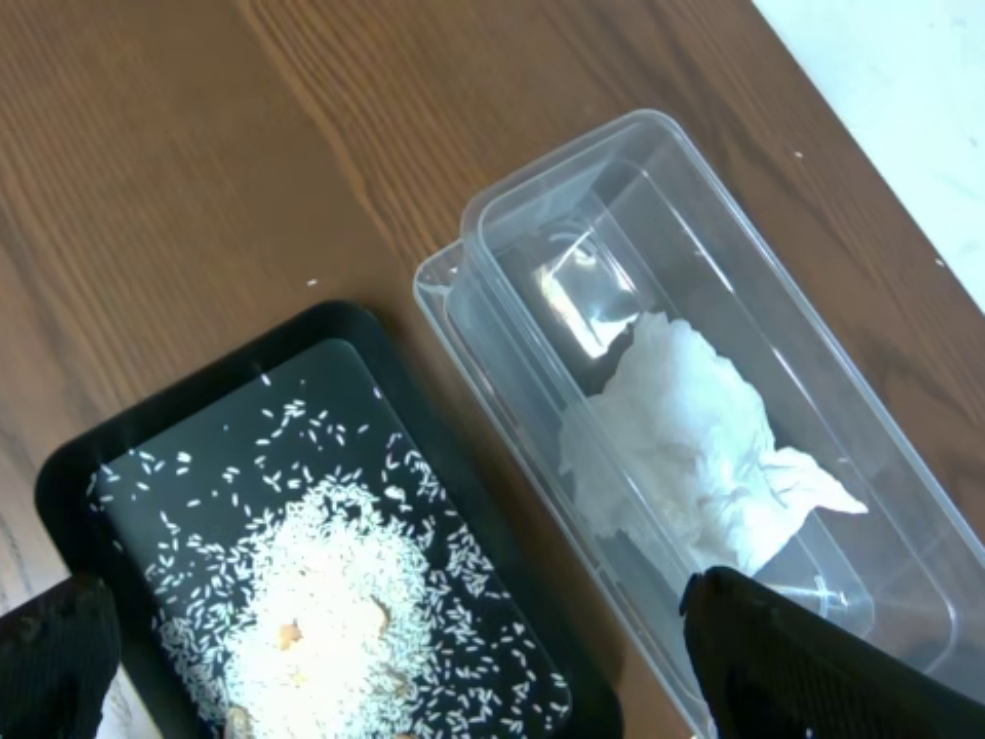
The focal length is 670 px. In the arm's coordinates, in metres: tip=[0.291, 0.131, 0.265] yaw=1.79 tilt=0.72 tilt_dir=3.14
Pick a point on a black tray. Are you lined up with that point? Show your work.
Black tray: at (89, 526)
Spot straight below the gripper: (295, 552)
Offset right in the image ≈ -0.104 m
Offset up in the image ≈ 0.012 m
Image right, in the arm's axes = (cos(yaw), sin(yaw)) = (cos(1.79), sin(1.79)) = (-0.217, 0.976)
Image up, in the arm's axes = (-sin(yaw), cos(yaw)) = (-0.976, -0.217)
Move = offset right · image right + offset up · image up = -0.104 · (-0.217, 0.976) + 0.012 · (-0.976, -0.217) = (0.011, -0.104) m
Target = tip + move = (0.291, 0.131) + (0.011, -0.104) = (0.302, 0.027) m
Length of the move = √(0.011² + (-0.104)²) = 0.105 m
Lined up (within 0.02 m)? 0.105 ≥ 0.02, so no
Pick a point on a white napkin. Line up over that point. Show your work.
White napkin: at (731, 491)
Spot straight below the gripper: (295, 552)
Offset right in the image ≈ 0.235 m
Offset up in the image ≈ 0.036 m
Image right, in the arm's axes = (cos(yaw), sin(yaw)) = (cos(1.79), sin(1.79)) = (-0.217, 0.976)
Image up, in the arm's axes = (-sin(yaw), cos(yaw)) = (-0.976, -0.217)
Move = offset right · image right + offset up · image up = 0.235 · (-0.217, 0.976) + 0.036 · (-0.976, -0.217) = (-0.086, 0.222) m
Target = tip + move = (0.291, 0.131) + (-0.086, 0.222) = (0.205, 0.353) m
Length of the move = √((-0.086)² + 0.222²) = 0.238 m
Lined up before moving (within 0.02 m)? 0.238 ≥ 0.02, so no
